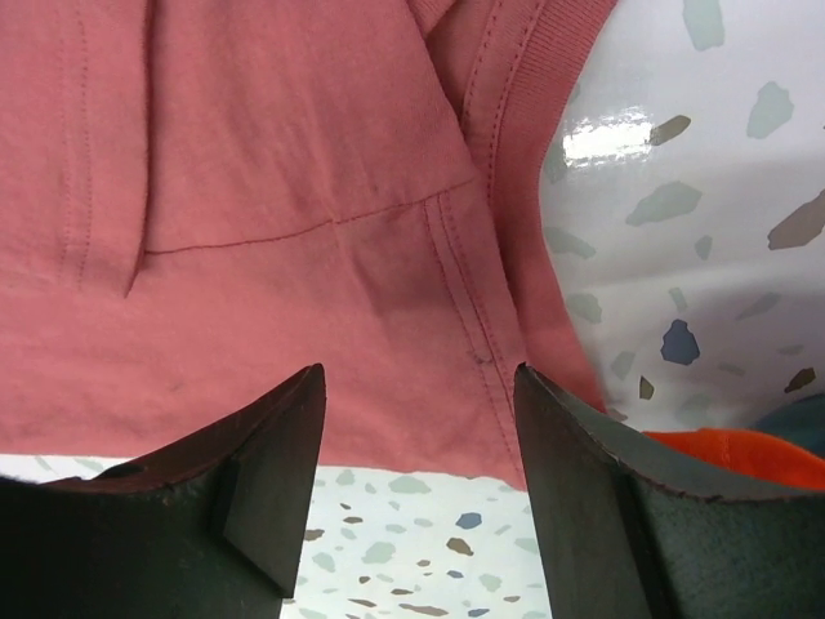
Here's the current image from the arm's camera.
Taken left-right from the claw, the lighter pink t-shirt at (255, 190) is located 5 cm to the left.
Only counting the approach direction, the lighter pink t-shirt is forward of the fingertip plane by 4 cm.
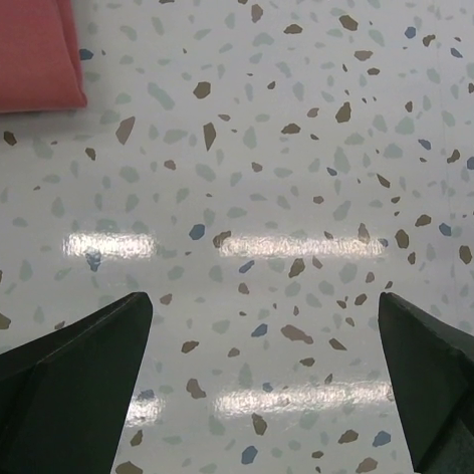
Taken left-right from the claw, the cloth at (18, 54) is located 18 cm to the left.
Only counting the approach direction, the cloth is forward of the fingertip plane by 20 cm.
